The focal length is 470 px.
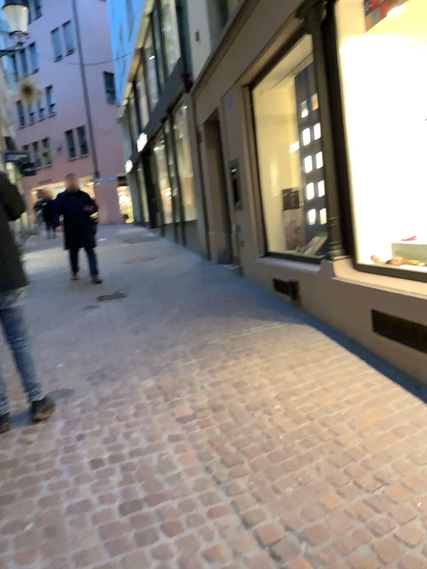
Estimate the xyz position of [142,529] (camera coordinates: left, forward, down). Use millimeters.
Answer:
(275, 1859, 985)

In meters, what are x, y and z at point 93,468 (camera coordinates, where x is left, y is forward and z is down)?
(0.57, 2.29, 0.92)

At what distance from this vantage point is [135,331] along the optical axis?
453 centimetres

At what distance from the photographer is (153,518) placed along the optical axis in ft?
6.31

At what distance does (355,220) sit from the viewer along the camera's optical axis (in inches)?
148

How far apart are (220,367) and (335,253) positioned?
1376 millimetres

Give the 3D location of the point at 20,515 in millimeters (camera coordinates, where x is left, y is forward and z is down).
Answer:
(800, 1969, 987)

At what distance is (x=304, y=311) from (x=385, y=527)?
2.82 m

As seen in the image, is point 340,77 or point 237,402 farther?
point 340,77

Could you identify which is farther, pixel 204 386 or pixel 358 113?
pixel 358 113

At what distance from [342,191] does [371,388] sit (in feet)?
5.26

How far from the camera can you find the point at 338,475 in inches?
82.2

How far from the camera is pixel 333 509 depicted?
74.5 inches

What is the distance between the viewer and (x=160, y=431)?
2633 millimetres

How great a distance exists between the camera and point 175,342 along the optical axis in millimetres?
4094

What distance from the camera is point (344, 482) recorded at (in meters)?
2.04

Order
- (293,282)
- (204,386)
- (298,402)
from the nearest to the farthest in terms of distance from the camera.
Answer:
1. (298,402)
2. (204,386)
3. (293,282)

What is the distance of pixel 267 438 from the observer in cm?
247

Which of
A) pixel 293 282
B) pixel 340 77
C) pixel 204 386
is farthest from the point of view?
pixel 293 282

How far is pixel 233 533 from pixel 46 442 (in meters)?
1.24

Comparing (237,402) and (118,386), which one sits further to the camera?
(118,386)

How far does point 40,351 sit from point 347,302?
2.65m

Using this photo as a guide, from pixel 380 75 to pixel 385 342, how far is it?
80.4 inches
